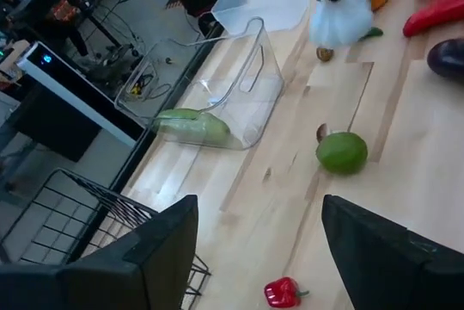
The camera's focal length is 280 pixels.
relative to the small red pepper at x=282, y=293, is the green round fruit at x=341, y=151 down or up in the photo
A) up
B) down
A
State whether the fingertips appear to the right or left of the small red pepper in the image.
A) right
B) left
B
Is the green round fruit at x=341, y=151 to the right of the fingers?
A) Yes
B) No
A
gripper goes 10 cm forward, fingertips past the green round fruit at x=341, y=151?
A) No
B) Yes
A
